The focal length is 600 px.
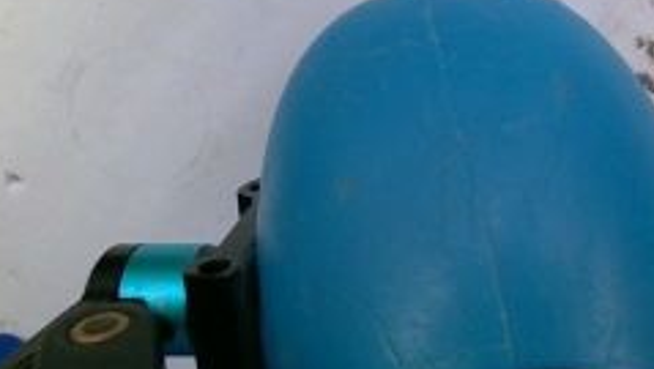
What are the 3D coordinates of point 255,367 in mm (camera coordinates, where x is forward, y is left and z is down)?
(84, 10, 25)

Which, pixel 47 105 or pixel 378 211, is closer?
pixel 378 211

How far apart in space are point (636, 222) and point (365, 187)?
0.113 feet

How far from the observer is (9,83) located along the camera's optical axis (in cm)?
23.2

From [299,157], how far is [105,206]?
6.79 inches

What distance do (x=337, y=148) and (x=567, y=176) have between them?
1.19 inches

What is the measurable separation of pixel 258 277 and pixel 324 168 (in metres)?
0.019

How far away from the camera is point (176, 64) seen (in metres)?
0.222

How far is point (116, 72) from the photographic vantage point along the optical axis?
22.6 cm

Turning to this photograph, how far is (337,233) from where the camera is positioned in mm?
75

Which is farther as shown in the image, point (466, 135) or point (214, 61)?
point (214, 61)

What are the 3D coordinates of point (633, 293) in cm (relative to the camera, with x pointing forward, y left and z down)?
(6.5, -3.6, 1.3)

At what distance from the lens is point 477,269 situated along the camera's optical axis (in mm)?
67

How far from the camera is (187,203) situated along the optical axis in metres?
0.233

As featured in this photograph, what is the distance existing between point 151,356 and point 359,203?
2.9cm

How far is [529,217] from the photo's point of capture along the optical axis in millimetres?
69

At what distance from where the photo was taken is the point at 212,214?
233 mm

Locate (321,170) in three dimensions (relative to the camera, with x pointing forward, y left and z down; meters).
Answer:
(0.080, 0.000, -0.002)

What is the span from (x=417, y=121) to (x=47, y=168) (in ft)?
0.641

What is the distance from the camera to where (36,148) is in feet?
0.774
